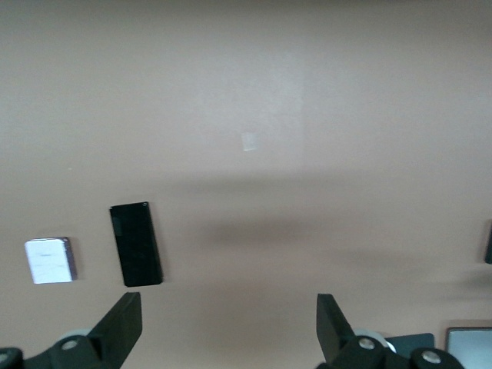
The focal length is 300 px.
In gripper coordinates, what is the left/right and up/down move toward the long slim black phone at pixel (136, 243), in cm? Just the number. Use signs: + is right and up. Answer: [-19.7, -7.3]
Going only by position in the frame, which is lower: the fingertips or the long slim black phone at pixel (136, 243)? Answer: the fingertips
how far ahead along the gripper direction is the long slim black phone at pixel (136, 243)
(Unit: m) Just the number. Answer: 0.378
